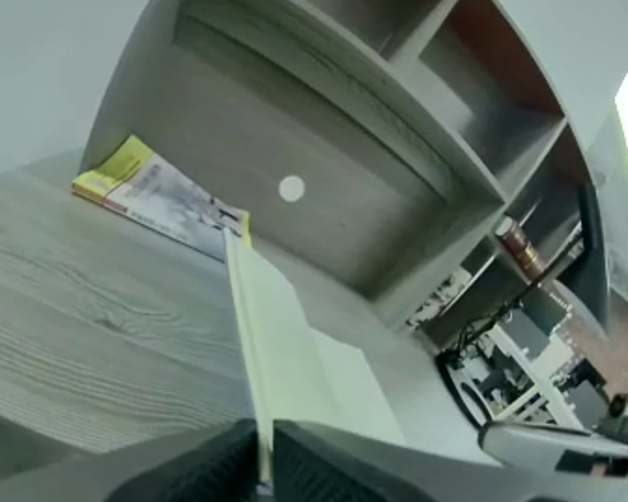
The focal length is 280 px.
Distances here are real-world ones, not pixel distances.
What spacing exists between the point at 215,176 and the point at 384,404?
45.4 cm

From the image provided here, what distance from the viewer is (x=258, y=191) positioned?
0.520 metres

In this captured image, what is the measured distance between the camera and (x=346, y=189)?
0.554 meters

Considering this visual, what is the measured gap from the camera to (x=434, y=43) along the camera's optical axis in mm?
453

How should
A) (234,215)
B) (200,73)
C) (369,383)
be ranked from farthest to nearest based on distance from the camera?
(234,215) → (200,73) → (369,383)

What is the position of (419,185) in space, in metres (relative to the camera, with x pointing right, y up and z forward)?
(0.219, 0.136, 0.580)

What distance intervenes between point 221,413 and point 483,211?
1.803 ft

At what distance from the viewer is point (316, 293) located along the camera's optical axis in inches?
19.13

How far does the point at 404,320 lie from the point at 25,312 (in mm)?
581

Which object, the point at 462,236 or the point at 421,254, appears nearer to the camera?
the point at 462,236

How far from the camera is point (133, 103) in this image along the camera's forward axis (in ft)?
1.157

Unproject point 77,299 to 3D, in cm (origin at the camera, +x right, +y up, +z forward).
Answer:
(-18.4, -3.5, 17.2)

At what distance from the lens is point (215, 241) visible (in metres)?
0.372

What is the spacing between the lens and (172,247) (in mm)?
321

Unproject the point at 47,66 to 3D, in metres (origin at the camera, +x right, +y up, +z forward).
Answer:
(-0.414, 0.325, 0.299)

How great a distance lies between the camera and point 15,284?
13.9 cm

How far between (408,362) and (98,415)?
1.603 ft

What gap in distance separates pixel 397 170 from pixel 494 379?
9.714ft

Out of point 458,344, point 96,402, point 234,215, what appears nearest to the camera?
point 96,402

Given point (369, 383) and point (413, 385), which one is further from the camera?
point (413, 385)

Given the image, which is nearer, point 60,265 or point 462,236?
point 60,265

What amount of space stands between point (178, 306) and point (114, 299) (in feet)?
0.201

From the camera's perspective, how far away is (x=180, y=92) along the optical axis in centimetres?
40.4
